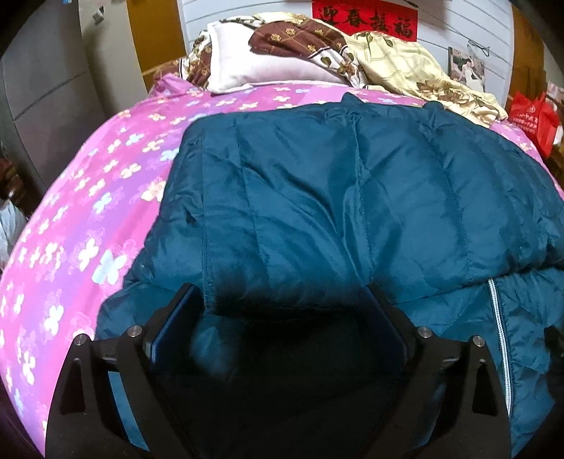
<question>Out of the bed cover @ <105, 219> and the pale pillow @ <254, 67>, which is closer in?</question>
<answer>The bed cover is nearer the lens.</answer>
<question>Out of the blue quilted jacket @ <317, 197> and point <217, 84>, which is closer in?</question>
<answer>The blue quilted jacket @ <317, 197> is nearer the lens.</answer>
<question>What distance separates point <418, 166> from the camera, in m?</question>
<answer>The camera is 0.106m from point <418, 166>.</answer>
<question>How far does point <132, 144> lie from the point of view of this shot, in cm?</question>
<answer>It's about 34.2cm away.</answer>
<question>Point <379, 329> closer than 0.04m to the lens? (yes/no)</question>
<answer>No.</answer>
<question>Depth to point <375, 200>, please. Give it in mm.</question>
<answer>About 107mm.</answer>
